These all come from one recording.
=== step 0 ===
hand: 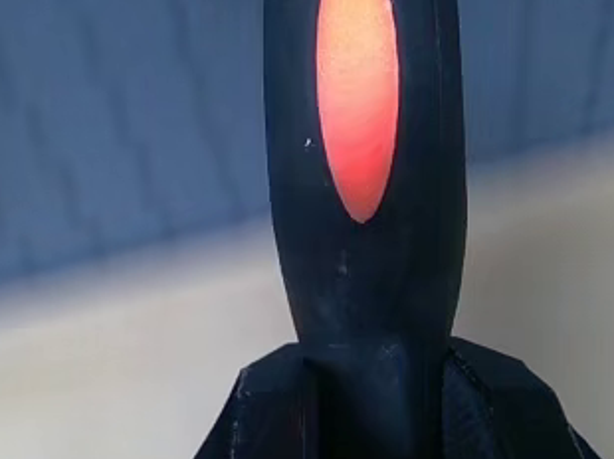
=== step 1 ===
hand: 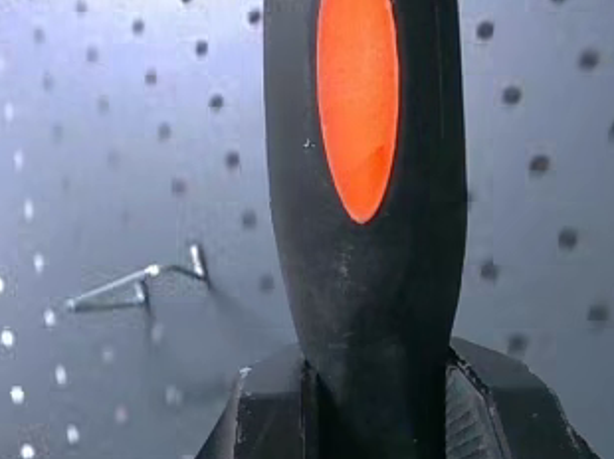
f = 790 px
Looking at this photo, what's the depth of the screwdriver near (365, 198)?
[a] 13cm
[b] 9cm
b
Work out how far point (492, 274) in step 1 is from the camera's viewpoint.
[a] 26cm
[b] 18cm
a
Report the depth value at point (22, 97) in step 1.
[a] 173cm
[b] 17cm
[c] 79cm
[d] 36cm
d
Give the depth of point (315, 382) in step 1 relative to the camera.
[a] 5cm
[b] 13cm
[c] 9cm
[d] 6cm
c
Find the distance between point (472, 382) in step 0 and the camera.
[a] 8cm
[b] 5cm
a
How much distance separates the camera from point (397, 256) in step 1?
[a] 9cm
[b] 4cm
a
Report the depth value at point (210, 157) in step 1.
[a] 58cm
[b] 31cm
b
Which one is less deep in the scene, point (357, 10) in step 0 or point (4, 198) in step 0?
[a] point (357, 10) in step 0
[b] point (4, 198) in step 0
a
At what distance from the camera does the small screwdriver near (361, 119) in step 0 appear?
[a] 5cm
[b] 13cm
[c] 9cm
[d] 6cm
c
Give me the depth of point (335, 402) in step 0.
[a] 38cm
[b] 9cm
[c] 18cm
b
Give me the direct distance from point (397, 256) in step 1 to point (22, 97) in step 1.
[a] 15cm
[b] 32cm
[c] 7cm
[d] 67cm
b
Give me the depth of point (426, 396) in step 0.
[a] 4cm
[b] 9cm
b
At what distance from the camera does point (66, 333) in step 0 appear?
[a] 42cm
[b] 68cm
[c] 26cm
c
